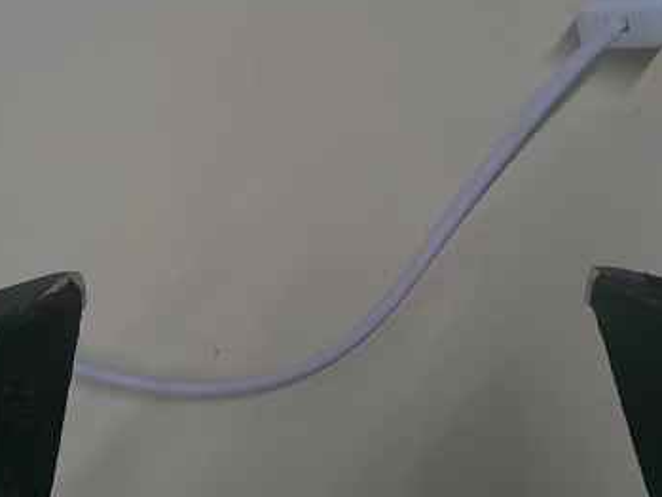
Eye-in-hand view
Say how far the point at (38, 380) is from the point at (202, 331). Measure in cm.
Answer:
9.5
Find the depth of the point at (38, 380). Measure in cm.
Answer:
8.3
I'd like the distance from the camera to the point at (623, 344). Measure in cm.
Answer:
9.5
How much is the distance from the point at (522, 156) to the point at (264, 486) (cm)?
Answer:
11.2
need distance the point at (422, 323) to the point at (623, 344)
Measure in cm.
Answer:
7.8
If I'm looking through this camera, how far away is the point at (422, 323) (cm)?
Answer:
17.1
